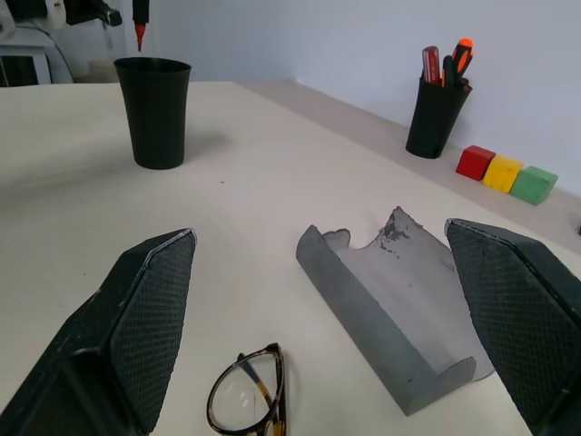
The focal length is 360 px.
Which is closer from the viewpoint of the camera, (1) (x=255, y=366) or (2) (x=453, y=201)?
(1) (x=255, y=366)

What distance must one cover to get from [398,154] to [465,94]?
13.0cm

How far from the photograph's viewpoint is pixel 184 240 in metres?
0.09

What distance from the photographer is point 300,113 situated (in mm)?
712

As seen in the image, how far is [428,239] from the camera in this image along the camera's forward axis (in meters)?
0.31

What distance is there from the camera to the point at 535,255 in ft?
0.23

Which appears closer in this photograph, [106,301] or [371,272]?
[106,301]

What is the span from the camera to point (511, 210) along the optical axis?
471 mm

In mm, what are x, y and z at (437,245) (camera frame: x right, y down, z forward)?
(127, 24, 298)

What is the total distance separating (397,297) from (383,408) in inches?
4.04

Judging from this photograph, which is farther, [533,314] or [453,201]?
[453,201]

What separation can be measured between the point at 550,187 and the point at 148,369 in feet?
1.92

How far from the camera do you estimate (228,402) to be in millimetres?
205

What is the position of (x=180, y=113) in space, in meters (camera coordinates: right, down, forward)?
(-0.121, -0.119, 0.418)

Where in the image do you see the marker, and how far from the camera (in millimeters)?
[140,23], 349 millimeters

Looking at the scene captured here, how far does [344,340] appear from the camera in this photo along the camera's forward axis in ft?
0.83

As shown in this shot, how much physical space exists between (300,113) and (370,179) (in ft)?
0.92

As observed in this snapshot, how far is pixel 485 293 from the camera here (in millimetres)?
82
